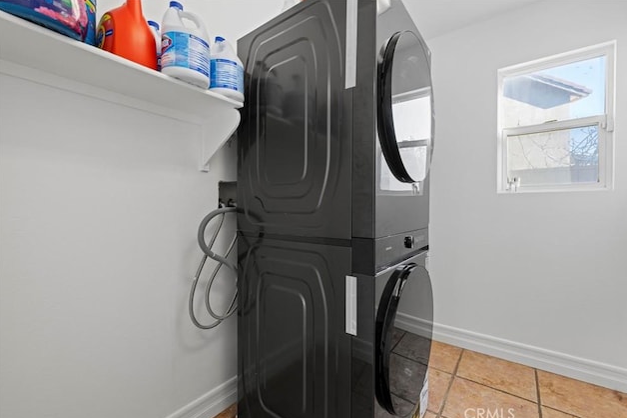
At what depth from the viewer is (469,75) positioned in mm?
2566

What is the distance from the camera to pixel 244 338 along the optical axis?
4.98 ft

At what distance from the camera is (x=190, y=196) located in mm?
1484

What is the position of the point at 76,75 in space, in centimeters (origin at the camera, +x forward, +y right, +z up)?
(104, -85, 48)

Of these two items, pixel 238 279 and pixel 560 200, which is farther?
pixel 560 200

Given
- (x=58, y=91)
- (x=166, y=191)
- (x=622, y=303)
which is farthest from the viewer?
(x=622, y=303)

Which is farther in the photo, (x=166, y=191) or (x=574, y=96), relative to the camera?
(x=574, y=96)

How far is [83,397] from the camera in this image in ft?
3.74

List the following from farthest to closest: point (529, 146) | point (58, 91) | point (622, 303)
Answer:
1. point (529, 146)
2. point (622, 303)
3. point (58, 91)

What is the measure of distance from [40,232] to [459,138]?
2.90 metres

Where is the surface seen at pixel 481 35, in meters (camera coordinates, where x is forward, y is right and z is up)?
(2.52, 1.49, 1.53)

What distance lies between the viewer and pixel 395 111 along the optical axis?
3.55ft

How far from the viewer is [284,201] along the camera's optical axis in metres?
1.30

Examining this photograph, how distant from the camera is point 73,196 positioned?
3.60ft

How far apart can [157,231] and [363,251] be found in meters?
0.97

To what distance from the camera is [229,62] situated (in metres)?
1.24

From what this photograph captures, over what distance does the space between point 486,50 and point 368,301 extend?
2615 mm

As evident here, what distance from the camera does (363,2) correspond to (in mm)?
1053

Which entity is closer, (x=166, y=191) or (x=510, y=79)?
(x=166, y=191)

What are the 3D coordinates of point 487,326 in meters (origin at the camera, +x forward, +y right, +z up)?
(2.42, 1.48, -1.00)

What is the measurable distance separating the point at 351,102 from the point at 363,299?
73cm

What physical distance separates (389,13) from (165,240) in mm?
1409

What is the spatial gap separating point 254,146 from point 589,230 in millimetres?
2404
